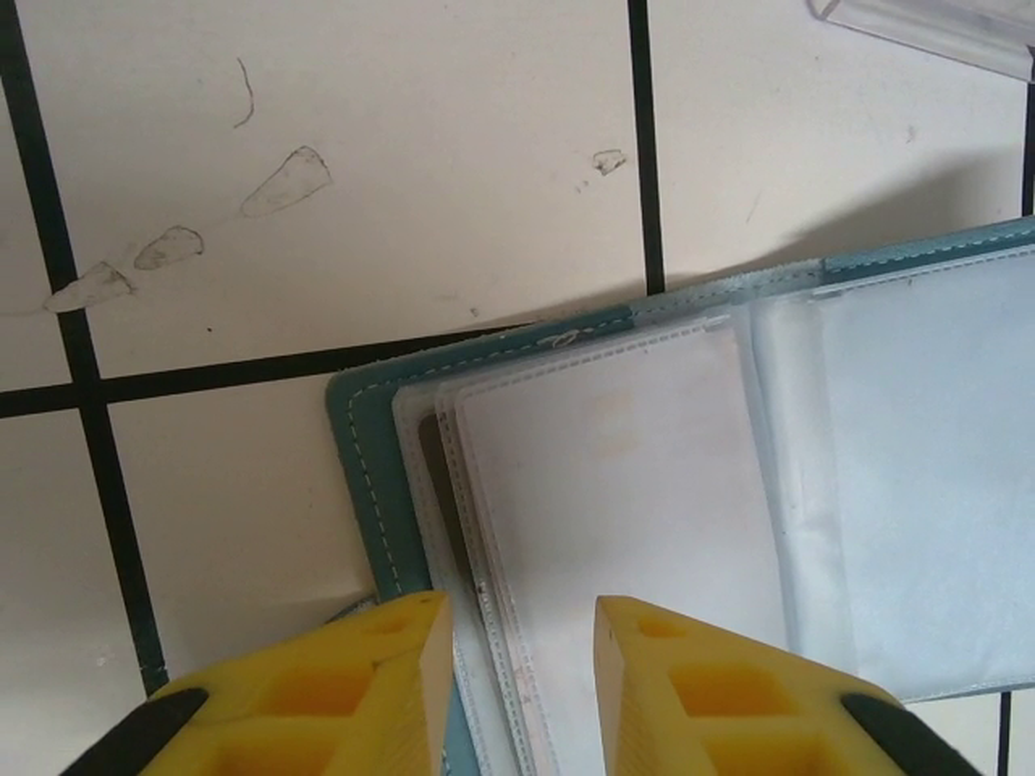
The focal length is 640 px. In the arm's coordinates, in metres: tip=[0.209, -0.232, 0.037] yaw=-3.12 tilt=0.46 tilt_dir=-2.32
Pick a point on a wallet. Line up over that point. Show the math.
Wallet: pixel (781, 453)
Where the gripper would land: (483, 567)
Error right in the picture ~ 0.062 m
Error up in the picture ~ 0.017 m
Picture right, in the arm's axes = (cos(yaw), sin(yaw)) = (cos(-3.12), sin(-3.12)) = (-1.000, -0.022)
Picture up, in the arm's axes = (-sin(yaw), cos(yaw)) = (0.022, -1.000)
Move = error right * picture right + error up * picture up = 0.062 * (-1.000, -0.022) + 0.017 * (0.022, -1.000) = (-0.062, -0.018) m
New position = tip + move = (0.209, -0.232) + (-0.062, -0.018) = (0.147, -0.250) m
Distance to move = sqrt((-0.062)**2 + (-0.018)**2) = 0.065 m
Lined up before moving (within 0.02 m)? 0.065 >= 0.02, so no
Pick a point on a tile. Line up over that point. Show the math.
Tile: pixel (432, 133)
Where the gripper would land: (483, 567)
Error right in the picture ~ -0.005 m
Error up in the picture ~ 0.076 m
Picture right, in the arm's axes = (cos(yaw), sin(yaw)) = (cos(-3.12), sin(-3.12)) = (-1.000, -0.022)
Picture up, in the arm's axes = (-sin(yaw), cos(yaw)) = (0.022, -1.000)
Move = error right * picture right + error up * picture up = -0.005 * (-1.000, -0.022) + 0.076 * (0.022, -1.000) = (0.007, -0.076) m
New position = tip + move = (0.209, -0.232) + (0.007, -0.076) = (0.216, -0.308) m
Distance to move = sqrt(0.007**2 + (-0.076)**2) = 0.076 m
Lined up before moving (within 0.02 m)? 0.076 >= 0.02, so no
